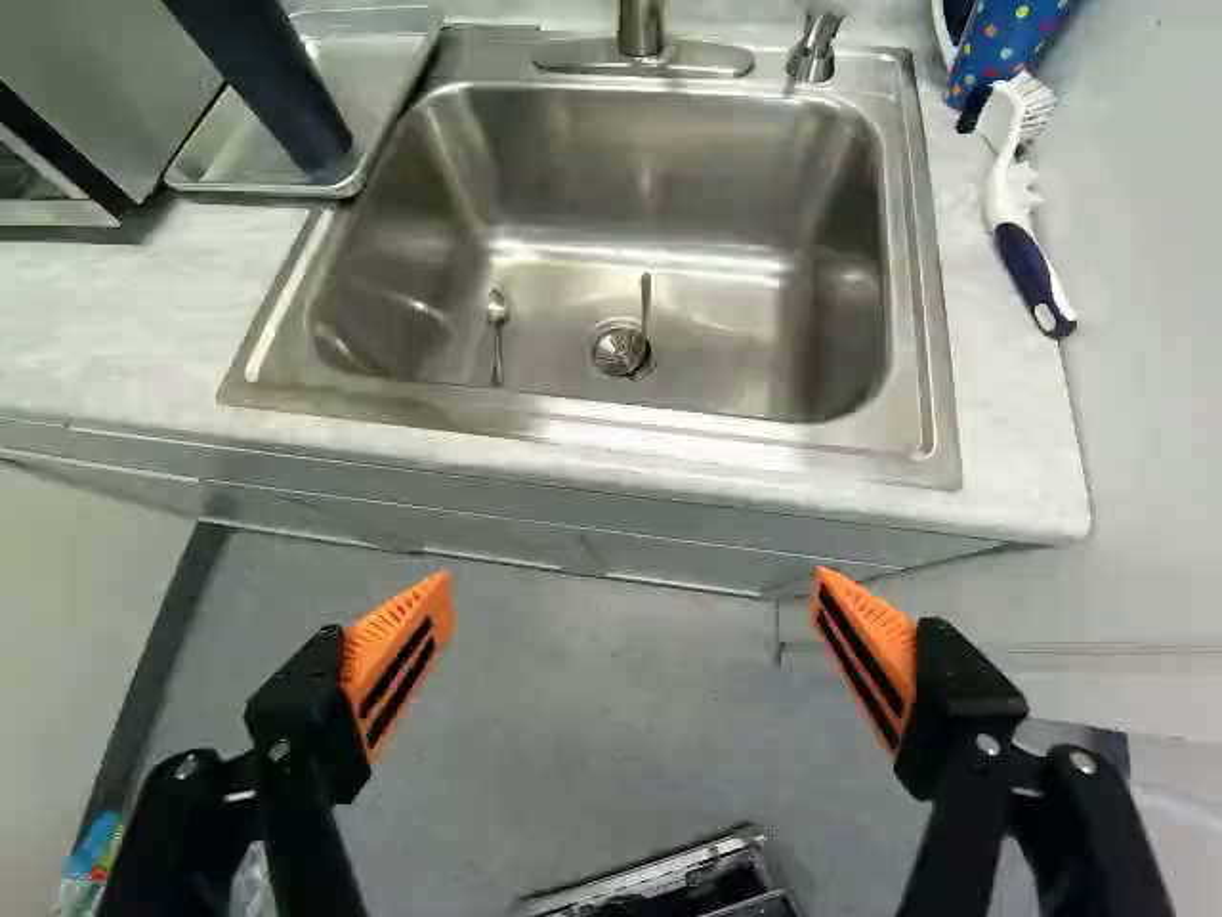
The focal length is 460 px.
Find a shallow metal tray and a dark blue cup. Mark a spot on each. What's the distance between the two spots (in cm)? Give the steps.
Shallow metal tray: pixel (377, 81), depth: about 55.0 cm
Dark blue cup: pixel (268, 88), depth: about 42.2 cm
Offset in the image plane: about 12.1 cm
Depth offset = 55.0 - 42.2 = 12.8 cm
Straight-line distance = sqrt(offset in the image plane^2 + depth offset^2) = sqrt(12.1^2 + 12.8^2) = 17.6 cm
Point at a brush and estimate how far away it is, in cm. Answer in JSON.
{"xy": [1016, 201], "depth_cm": 42.0}
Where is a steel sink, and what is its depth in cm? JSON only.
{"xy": [734, 316], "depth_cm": 66.9}
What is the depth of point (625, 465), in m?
0.372
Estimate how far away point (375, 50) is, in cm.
57.1
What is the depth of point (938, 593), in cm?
51.0
